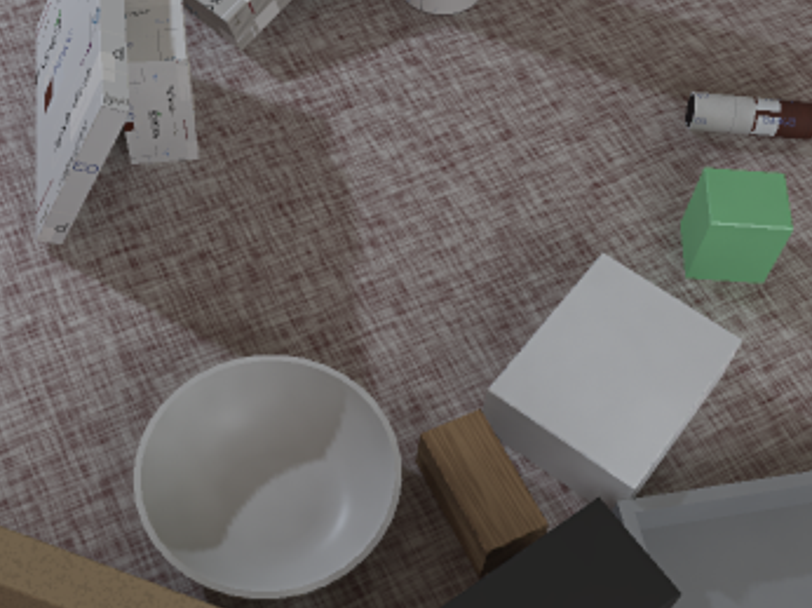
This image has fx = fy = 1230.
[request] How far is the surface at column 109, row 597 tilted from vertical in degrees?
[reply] 90°
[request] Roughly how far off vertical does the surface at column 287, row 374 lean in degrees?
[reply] 22°
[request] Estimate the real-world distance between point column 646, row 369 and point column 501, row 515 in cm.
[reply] 10 centimeters
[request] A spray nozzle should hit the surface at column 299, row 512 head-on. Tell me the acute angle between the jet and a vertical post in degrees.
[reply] 0°
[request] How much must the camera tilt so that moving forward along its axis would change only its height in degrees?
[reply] 33°
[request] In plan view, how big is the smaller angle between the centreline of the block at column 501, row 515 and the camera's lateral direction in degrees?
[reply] 63°
